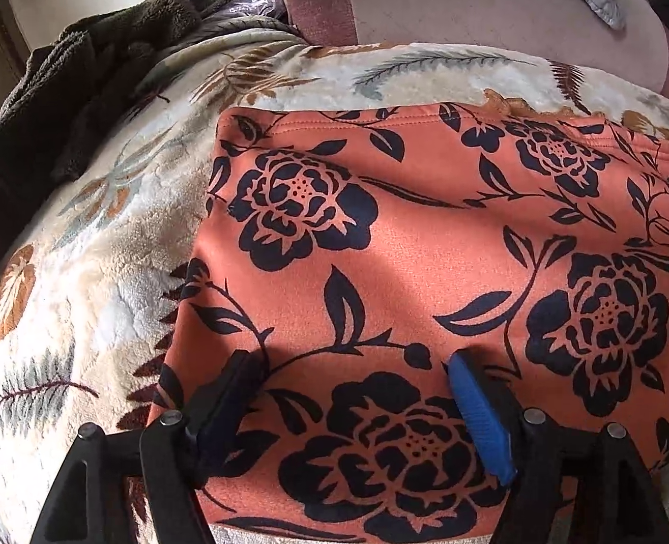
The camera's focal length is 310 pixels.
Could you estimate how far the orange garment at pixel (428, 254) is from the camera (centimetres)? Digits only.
12.5

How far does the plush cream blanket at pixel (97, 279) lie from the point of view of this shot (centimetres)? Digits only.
14.9

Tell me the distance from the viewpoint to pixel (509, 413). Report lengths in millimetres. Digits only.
71

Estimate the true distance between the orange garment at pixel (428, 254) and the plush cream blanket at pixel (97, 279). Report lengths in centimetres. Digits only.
18.5

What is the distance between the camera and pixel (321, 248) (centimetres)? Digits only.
13.7

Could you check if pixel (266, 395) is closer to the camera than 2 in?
no

